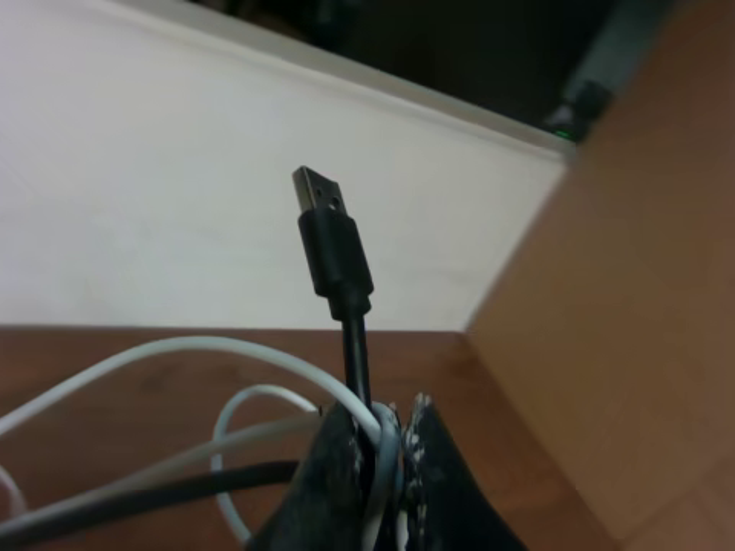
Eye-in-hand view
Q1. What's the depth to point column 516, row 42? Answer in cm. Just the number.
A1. 79.4

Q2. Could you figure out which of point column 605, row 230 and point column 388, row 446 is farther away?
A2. point column 605, row 230

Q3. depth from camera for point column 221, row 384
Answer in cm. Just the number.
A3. 62.6

